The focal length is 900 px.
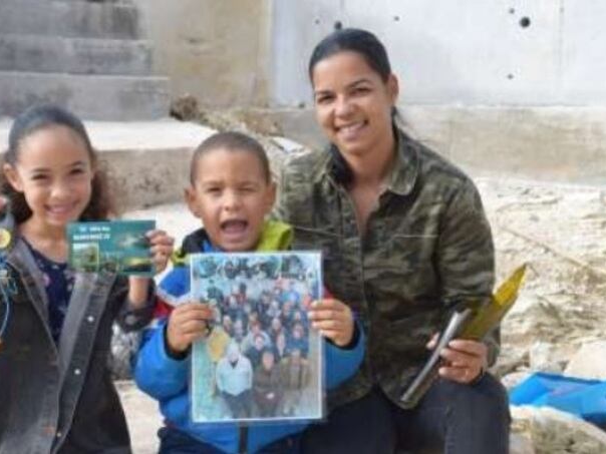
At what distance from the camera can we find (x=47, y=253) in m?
1.86

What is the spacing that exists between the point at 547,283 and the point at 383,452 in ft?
9.73

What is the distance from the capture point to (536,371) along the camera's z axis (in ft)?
11.2

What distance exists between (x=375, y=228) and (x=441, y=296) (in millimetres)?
214

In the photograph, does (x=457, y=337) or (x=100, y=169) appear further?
(x=100, y=169)

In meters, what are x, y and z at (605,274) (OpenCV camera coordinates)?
(1.55, 0.24, 4.67)

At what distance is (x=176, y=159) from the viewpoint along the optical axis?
13.1 feet

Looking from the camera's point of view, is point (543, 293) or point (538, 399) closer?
point (538, 399)

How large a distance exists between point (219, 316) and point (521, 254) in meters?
3.44

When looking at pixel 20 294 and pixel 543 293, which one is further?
pixel 543 293

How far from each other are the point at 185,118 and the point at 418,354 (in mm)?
3723

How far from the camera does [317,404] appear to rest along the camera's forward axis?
1.76 meters

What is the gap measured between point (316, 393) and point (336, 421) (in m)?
0.22

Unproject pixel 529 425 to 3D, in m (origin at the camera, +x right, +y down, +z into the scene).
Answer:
(0.62, 0.55, 2.50)

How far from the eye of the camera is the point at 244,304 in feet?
5.66

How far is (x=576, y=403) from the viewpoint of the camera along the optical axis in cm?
279

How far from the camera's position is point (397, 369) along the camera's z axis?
2021mm

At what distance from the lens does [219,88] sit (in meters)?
6.66

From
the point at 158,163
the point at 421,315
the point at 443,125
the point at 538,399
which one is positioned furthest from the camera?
the point at 443,125

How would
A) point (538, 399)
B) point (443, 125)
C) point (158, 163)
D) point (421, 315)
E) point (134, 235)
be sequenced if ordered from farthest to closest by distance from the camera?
point (443, 125) > point (158, 163) > point (538, 399) > point (421, 315) > point (134, 235)

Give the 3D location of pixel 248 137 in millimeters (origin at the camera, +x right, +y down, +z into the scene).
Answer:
(-120, -196, 1976)

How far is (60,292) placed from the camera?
6.10 ft

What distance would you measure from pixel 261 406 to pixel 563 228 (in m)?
3.72
